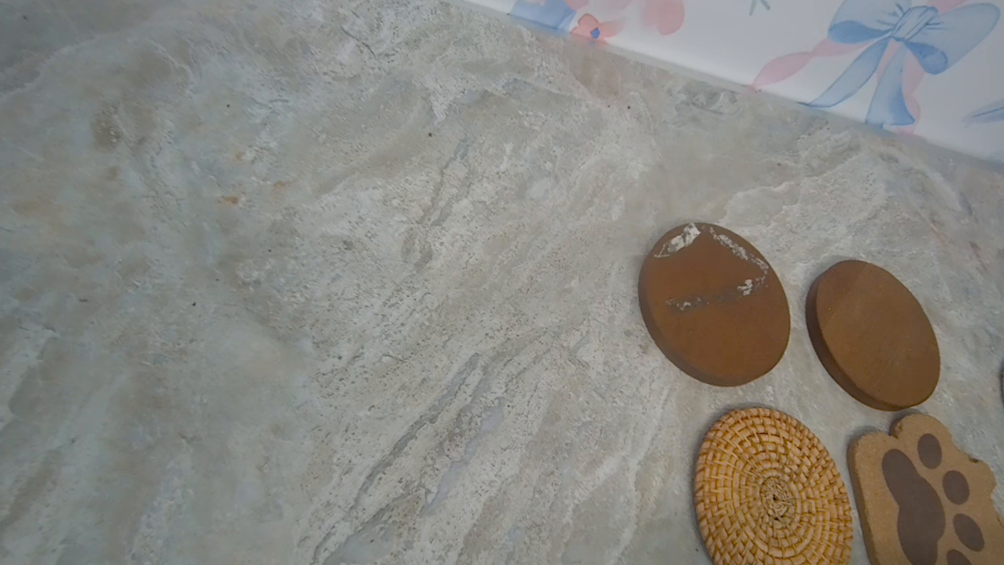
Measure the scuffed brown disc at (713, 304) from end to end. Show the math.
Physical size ≈ 10.7 cm
Opposite edges: (671, 229), (755, 379)
Apparent size = √((755 - 671)² + (379 - 229)²) = 172 px
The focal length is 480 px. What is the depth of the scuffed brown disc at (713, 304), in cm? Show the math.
Depth = focal length · physical size / apparent size = 480 · 10.7 / 172 = 29.9 cm
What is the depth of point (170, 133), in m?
0.268
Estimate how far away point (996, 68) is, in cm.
45.2
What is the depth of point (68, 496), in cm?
19.9
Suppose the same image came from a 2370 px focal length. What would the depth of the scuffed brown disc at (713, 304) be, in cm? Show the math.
Depth = focal length · physical size / apparent size = 2370 · 10.7 / 172 = 147.4 cm
